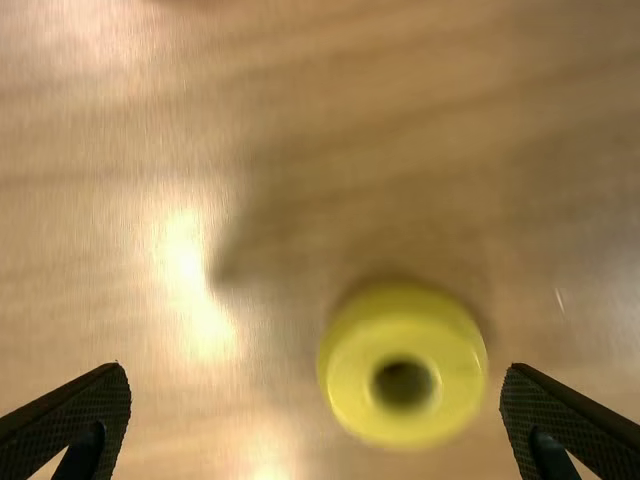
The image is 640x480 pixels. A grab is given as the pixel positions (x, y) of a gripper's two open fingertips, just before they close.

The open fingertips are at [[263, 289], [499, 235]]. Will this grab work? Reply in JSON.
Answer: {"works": false, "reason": "slips"}

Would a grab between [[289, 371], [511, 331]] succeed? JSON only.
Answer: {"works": true}

